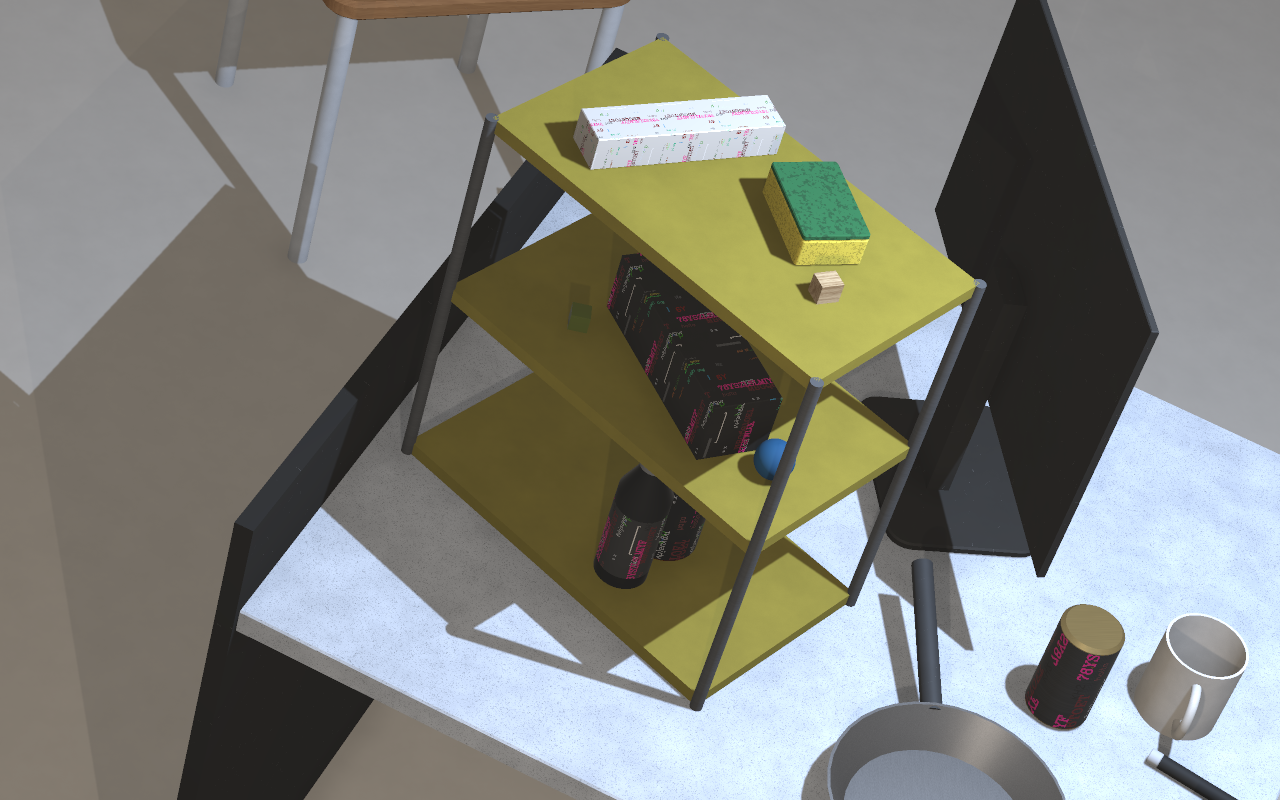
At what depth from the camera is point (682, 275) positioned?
2842mm

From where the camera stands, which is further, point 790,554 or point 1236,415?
point 1236,415

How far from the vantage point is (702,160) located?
2961 mm

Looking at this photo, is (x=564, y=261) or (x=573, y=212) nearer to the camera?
(x=564, y=261)

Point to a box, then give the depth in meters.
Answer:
[678,131], 2.925 meters

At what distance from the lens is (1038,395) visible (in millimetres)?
3137

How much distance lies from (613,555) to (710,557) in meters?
0.130

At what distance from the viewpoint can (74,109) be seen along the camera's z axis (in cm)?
452.4

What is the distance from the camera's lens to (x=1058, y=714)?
314.6 centimetres

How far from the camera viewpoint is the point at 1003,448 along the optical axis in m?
3.219

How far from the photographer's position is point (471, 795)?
3799 mm

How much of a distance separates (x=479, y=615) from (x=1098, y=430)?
0.625m

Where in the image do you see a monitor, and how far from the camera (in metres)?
(1029, 321), 3.176 metres

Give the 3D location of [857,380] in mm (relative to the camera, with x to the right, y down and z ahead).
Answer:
(238, -21, 3470)

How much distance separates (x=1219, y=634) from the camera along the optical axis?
3.198 metres

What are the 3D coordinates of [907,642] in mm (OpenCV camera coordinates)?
(270, 245, 3203)

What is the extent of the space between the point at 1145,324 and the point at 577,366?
542 millimetres

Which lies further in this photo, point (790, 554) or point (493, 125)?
point (790, 554)

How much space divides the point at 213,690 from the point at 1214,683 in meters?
0.984
